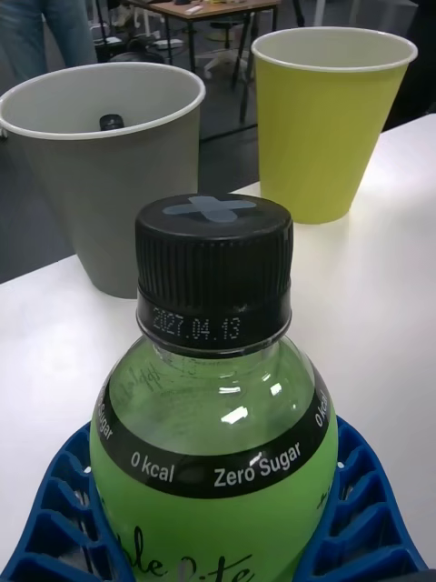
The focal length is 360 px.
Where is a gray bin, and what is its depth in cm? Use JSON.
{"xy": [97, 191], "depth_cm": 33.0}
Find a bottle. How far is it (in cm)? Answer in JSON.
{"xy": [213, 439], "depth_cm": 11.2}
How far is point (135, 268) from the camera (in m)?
0.423
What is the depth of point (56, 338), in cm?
43.2
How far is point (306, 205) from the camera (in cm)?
55.1
